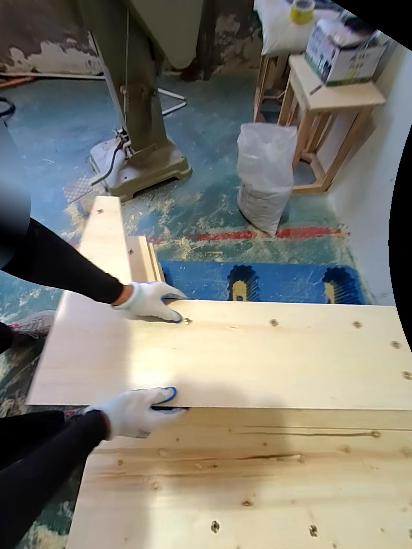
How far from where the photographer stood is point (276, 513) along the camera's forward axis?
44.7 centimetres

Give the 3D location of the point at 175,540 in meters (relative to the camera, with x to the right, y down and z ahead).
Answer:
(-0.061, 0.536, 0.432)

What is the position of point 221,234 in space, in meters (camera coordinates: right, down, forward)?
(0.088, -0.227, 1.204)

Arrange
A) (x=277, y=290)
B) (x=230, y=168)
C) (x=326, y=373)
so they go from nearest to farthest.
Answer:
(x=326, y=373)
(x=277, y=290)
(x=230, y=168)

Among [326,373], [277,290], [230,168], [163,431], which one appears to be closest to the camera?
[326,373]

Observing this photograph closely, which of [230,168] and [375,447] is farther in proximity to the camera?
[230,168]

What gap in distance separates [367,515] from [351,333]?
368 millimetres

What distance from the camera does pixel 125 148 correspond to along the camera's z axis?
1.280 m

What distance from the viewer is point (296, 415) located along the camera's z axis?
53.7 cm

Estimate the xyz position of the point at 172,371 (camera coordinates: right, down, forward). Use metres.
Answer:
(-0.071, 0.203, 0.448)

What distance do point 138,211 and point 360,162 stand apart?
48.93 inches

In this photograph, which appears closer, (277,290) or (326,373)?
(326,373)

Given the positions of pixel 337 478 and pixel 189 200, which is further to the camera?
pixel 189 200

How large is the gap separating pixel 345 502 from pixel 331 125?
5.320ft

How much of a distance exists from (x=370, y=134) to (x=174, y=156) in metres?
1.017

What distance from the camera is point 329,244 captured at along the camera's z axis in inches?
46.29

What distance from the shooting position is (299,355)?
1.573 ft

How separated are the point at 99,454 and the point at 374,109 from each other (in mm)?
1555

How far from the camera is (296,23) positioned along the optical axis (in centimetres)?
104.3

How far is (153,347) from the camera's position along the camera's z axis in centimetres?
46.5

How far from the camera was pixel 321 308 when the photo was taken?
518 millimetres

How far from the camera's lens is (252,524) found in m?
0.439

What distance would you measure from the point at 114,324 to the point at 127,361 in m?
0.086
